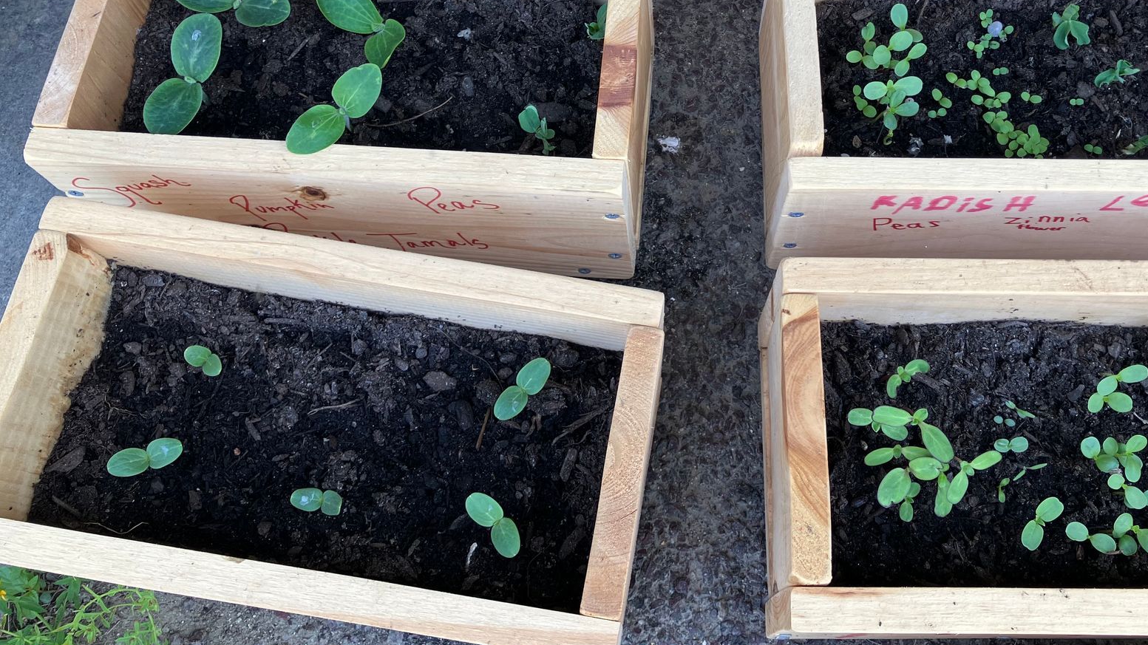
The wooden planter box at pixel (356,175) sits 0.64m from the camera.
